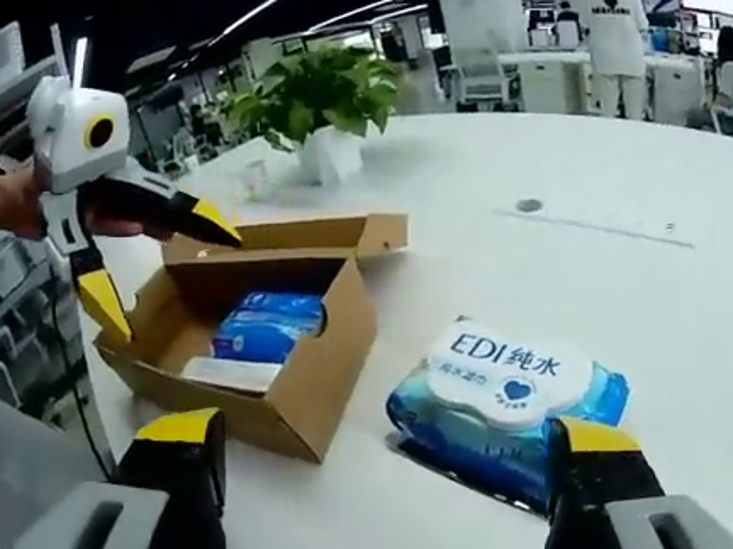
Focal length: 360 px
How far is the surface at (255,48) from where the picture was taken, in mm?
4948 millimetres from the camera.
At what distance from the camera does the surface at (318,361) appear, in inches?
Approximately 10.0 inches.
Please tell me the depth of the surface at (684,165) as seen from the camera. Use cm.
Somewhere near 45.0 centimetres.
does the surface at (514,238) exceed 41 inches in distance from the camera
No.
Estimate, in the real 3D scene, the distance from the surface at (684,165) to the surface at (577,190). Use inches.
That's roughly 10.9 inches.
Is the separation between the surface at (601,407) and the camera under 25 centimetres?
Yes.
